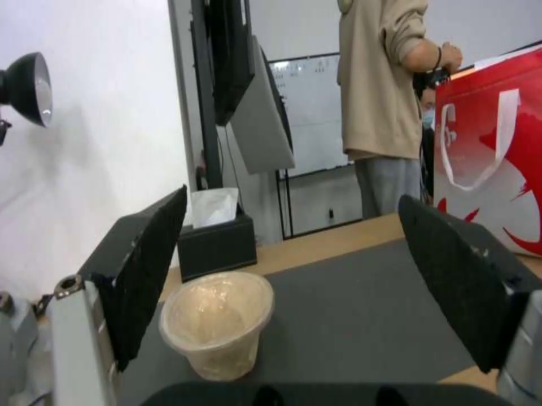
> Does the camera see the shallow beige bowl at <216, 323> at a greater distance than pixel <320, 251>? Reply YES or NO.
NO.
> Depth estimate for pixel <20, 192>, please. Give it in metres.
Around 0.735 metres.
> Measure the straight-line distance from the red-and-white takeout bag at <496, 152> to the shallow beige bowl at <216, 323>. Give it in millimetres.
Around 514 millimetres.
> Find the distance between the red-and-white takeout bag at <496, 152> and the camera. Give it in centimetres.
Around 46.6 centimetres.
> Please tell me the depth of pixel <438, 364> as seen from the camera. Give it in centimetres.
Around 31.7 centimetres.
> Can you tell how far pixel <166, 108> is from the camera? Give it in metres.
Around 0.804 metres.
